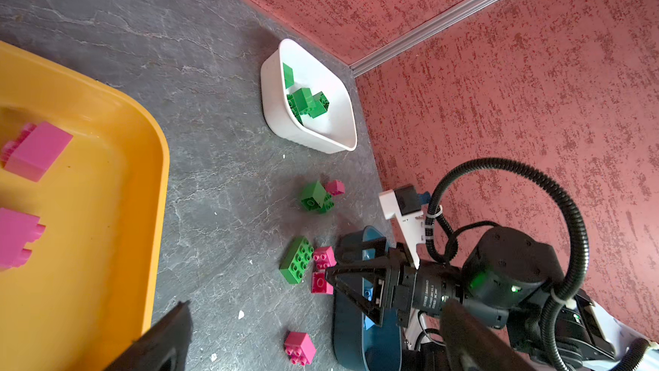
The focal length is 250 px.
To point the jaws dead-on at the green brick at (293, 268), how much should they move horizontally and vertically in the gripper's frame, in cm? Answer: Left: 3.1 cm; down: 20.4 cm
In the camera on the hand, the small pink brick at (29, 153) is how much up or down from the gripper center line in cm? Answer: Up: 1.8 cm
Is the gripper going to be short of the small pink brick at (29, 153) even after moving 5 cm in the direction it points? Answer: Yes
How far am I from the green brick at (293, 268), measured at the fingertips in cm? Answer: 29.9 cm
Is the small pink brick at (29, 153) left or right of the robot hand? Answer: Left
